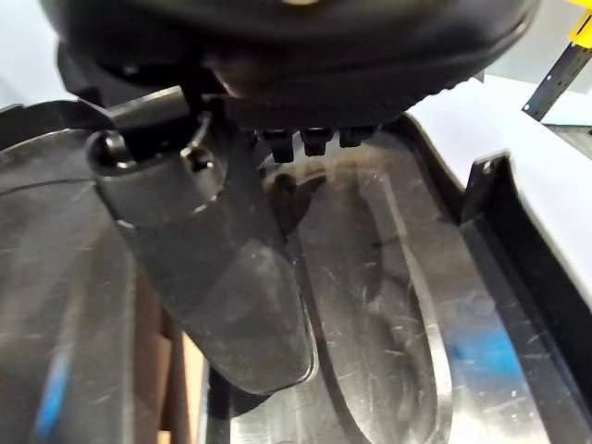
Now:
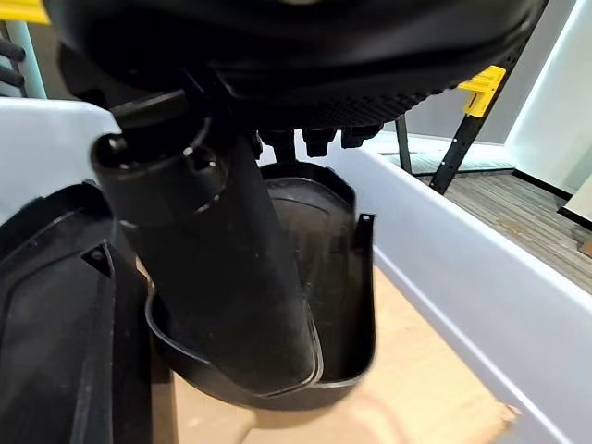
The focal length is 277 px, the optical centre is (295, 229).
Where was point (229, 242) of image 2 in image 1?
on the gripper
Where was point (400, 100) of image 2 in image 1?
on the gripper
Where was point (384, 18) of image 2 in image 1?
on the gripper
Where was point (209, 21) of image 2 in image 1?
on the gripper
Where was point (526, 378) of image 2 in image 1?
out of view
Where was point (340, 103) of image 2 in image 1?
on the gripper
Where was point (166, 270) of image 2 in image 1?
on the gripper
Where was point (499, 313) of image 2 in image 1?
out of view
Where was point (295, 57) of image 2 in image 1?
on the gripper
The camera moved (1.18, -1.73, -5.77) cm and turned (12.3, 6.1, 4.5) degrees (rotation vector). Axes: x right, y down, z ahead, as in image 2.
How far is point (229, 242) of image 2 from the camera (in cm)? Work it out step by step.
Match in image 1: it moves with the camera, so can't triangulate
Estimated depth ≈ 6.0 cm
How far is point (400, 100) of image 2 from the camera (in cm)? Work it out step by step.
Match in image 1: it moves with the camera, so can't triangulate
Estimated depth ≈ 5.9 cm
